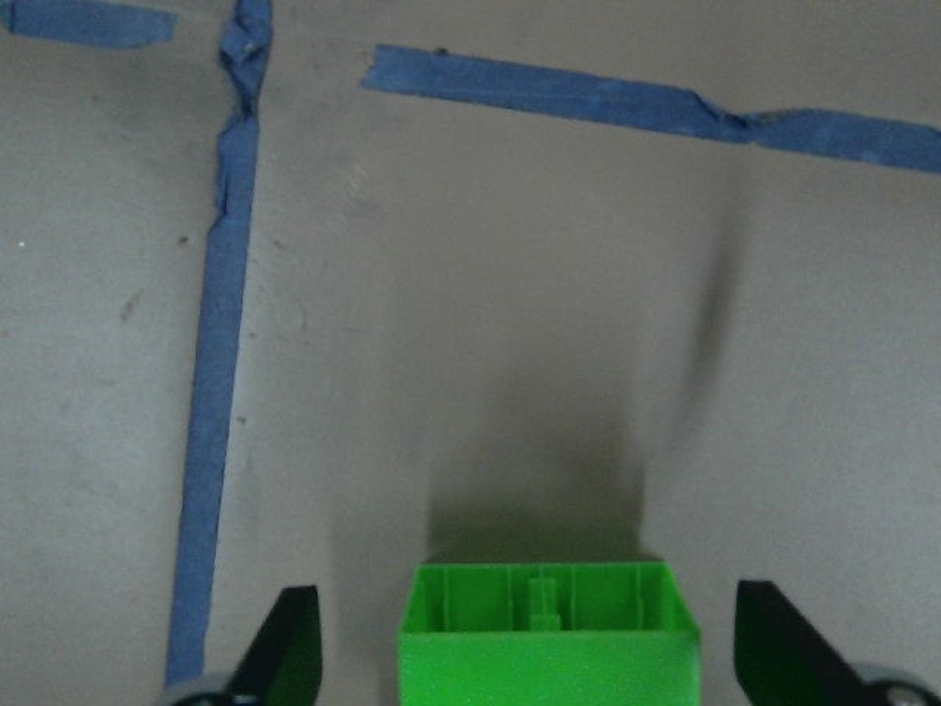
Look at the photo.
left/right shift for the green block (centimetres; use signs: + is right): +0.3
wrist-cam vertical offset from the gripper axis to the green block (centimetres; positive means up): -0.2
